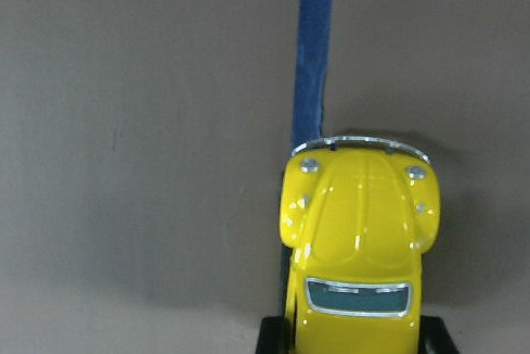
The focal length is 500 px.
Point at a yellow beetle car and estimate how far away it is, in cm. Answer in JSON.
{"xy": [360, 194], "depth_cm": 14.4}
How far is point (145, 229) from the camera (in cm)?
16.7
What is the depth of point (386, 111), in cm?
16.1
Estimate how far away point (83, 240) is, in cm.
16.7
